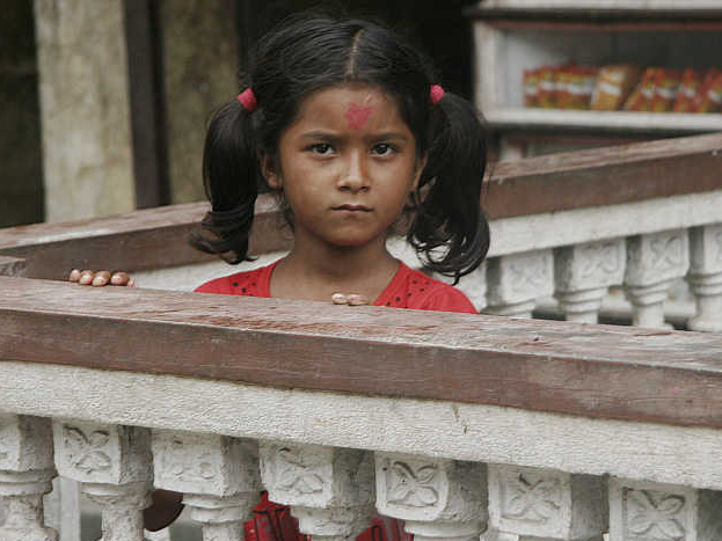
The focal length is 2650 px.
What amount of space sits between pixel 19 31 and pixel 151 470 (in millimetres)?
11148

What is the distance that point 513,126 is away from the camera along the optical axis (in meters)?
10.1

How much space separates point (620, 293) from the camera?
948 cm

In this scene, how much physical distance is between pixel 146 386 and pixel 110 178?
24.9 feet

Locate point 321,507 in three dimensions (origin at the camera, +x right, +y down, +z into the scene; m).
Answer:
(-0.04, 0.25, 2.83)

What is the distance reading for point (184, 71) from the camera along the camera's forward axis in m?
10.0

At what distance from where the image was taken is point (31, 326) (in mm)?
2966

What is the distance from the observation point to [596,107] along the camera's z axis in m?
10.2

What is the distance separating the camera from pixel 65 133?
10.6 metres

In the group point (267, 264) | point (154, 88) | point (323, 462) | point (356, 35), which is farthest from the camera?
point (154, 88)

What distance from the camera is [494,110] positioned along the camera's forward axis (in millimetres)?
10263

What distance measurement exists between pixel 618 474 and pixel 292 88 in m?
1.59

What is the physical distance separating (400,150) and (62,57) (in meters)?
6.64

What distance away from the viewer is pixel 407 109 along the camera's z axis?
3.96 meters

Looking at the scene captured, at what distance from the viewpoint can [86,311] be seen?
294cm

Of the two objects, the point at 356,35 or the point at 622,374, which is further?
the point at 356,35

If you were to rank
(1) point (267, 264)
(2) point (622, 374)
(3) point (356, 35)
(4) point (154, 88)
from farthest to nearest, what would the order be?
(4) point (154, 88), (1) point (267, 264), (3) point (356, 35), (2) point (622, 374)

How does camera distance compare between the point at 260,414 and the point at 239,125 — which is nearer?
the point at 260,414

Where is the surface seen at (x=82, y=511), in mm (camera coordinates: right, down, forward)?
(-899, 779, 8601)

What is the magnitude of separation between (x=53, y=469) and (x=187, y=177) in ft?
23.1

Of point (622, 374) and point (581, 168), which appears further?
point (581, 168)

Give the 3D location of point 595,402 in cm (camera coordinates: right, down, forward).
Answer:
(21, 12, 239)

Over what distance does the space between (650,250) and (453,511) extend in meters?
2.50
